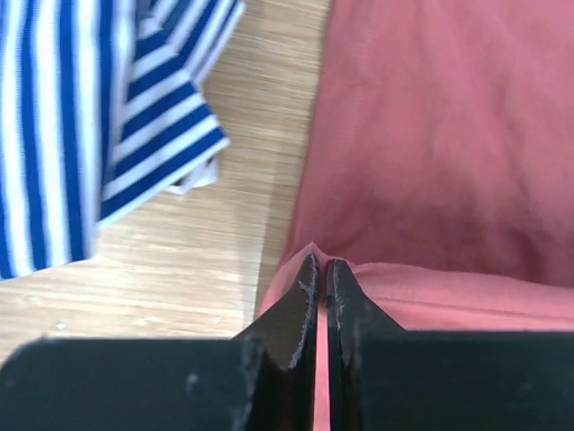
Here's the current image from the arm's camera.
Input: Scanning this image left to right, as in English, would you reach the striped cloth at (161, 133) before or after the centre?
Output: before
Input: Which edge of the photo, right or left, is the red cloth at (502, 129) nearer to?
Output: right
